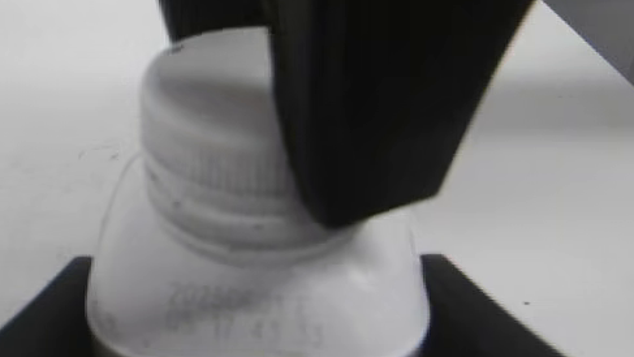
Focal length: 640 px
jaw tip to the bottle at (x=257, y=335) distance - 0.026 metres
